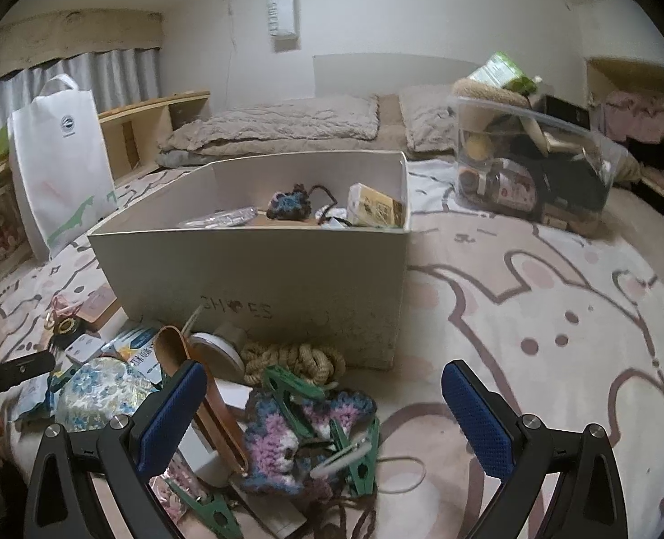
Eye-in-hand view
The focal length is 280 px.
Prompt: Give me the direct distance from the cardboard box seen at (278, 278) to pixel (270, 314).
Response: 3.4 cm

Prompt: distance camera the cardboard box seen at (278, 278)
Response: 17.4 cm

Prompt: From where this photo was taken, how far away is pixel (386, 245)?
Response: 14.6 cm

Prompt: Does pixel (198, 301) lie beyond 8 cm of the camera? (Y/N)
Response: Y

